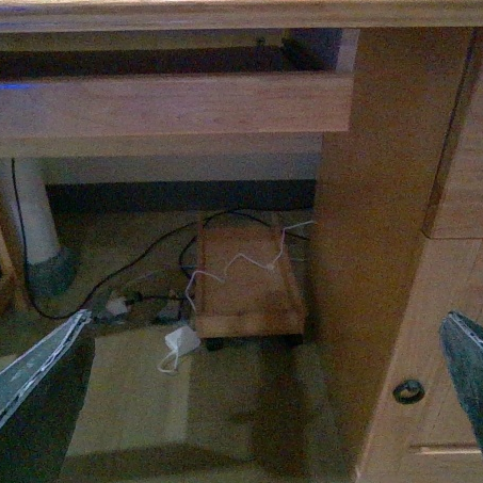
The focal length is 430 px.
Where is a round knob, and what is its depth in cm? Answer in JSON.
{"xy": [409, 391], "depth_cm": 55.5}
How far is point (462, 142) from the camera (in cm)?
38.0
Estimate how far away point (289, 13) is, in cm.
30.6
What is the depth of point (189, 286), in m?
1.052
